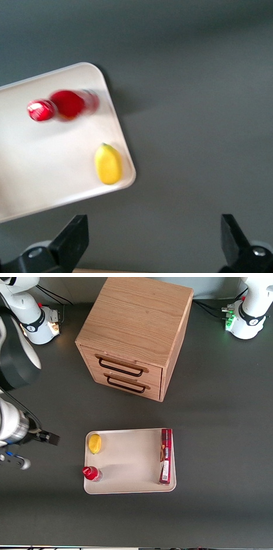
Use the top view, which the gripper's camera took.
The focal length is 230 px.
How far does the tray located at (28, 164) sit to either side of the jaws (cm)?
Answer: 28.0 cm to the left
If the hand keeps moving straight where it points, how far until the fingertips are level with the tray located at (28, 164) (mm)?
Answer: 312 mm
